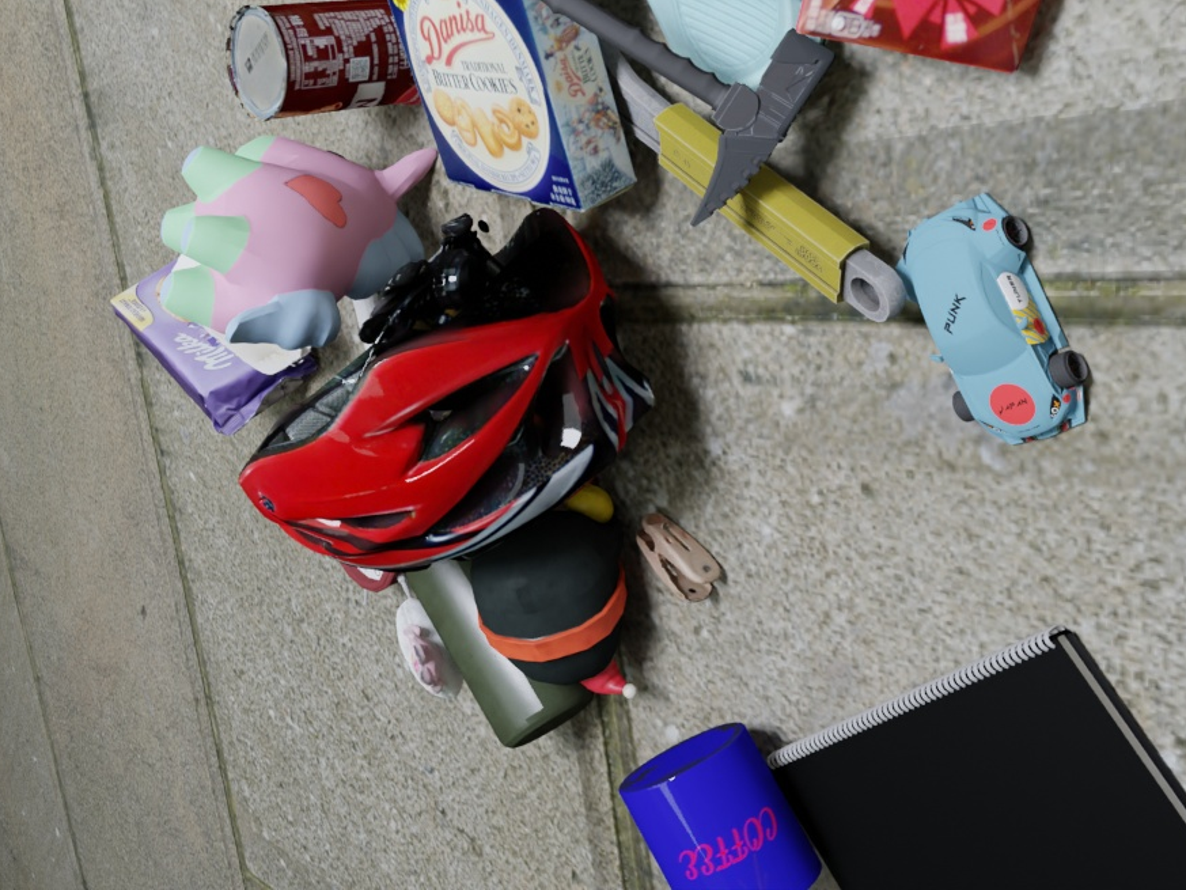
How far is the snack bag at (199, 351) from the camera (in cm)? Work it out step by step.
Edges: (155, 270), (270, 401)
Physical size ≈ 14.8 cm
Apparent size = sqrt((270 - 155)^2 + (401 - 270)^2) = 174 px
Focal length ≈ 1250 px
Depth = focal length * physical size / apparent size = 1250 * 14.8 / 174 = 106.3 cm
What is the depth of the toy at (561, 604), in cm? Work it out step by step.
Edges: (595, 484), (595, 694)
Physical size ≈ 12.9 cm
Apparent size = 694 - 484 = 210 px
Depth = focal length * physical size / apparent size = 1250 * 12.9 / 210 = 76.8 cm
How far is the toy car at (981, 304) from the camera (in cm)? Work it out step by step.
Edges: (943, 210), (1044, 439)
Physical size ≈ 10.7 cm
Apparent size = sqrt((1044 - 943)^2 + (439 - 210)^2) = 250 px
Depth = focal length * physical size / apparent size = 1250 * 10.7 / 250 = 53.5 cm
